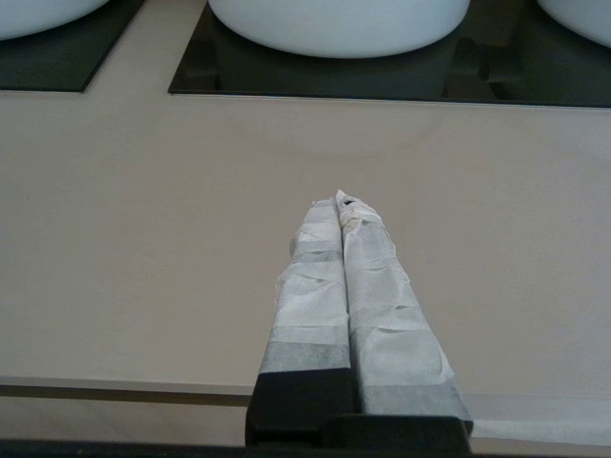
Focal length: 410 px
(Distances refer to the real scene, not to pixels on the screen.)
The distance from the spot at (27,32) to the spot at (37,243) is 11.6 inches.
From where the picture was taken, the spot at (556,35) is about 17.2 inches away.
From the viewpoint of this photo, the spot at (498,114) is 14.3 inches away.
The spot at (81,232) and the spot at (498,114) are 13.9 inches apart.
The camera depth at the spot at (27,32) is 17.3 inches.
Of the spot at (81,232) and the spot at (205,352), the one farther from the camera is the spot at (81,232).
The spot at (67,49) lies at roughly 17.0 inches from the camera.
The spot at (37,243) sits 11.2 inches from the camera.
